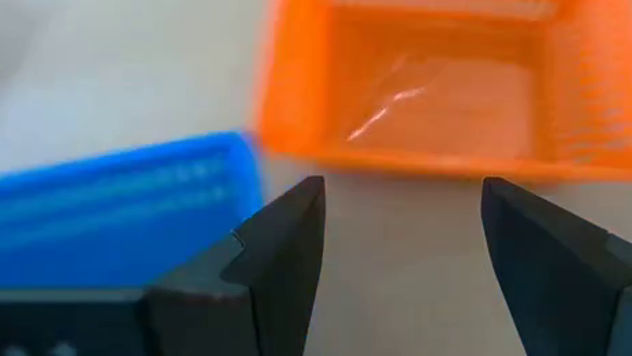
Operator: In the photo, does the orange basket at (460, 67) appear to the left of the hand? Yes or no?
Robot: No
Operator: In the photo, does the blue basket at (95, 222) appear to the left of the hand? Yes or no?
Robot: Yes
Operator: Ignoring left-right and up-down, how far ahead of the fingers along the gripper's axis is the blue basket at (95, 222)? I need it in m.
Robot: About 0.073m
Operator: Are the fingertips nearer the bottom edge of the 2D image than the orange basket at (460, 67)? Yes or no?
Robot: Yes
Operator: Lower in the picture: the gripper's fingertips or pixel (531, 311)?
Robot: Pixel (531, 311)
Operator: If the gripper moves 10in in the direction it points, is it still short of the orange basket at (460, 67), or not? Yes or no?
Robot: No
